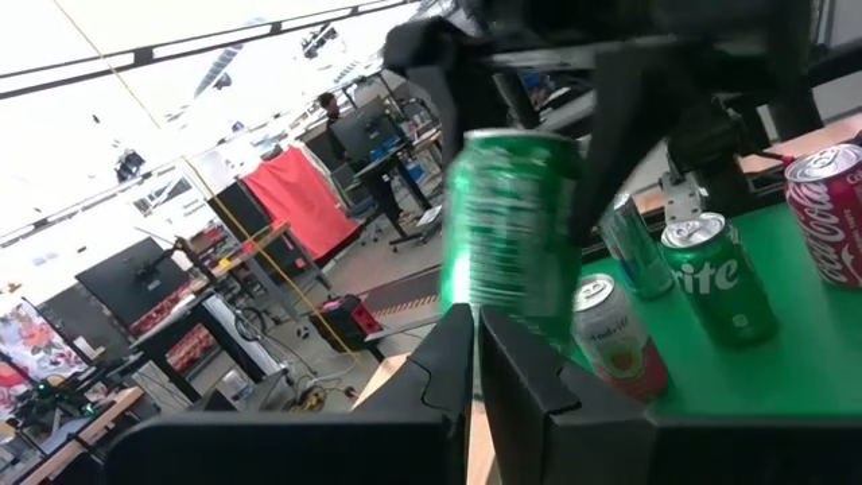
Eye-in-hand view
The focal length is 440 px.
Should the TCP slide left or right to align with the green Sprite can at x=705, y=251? Right
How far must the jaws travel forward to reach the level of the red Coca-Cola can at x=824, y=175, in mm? About 269 millimeters
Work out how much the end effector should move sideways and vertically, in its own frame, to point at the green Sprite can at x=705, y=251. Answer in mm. 229 millimeters to the right and 80 millimeters down
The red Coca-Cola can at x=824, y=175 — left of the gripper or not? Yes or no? No
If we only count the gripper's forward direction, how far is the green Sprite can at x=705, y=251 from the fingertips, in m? About 0.265 meters
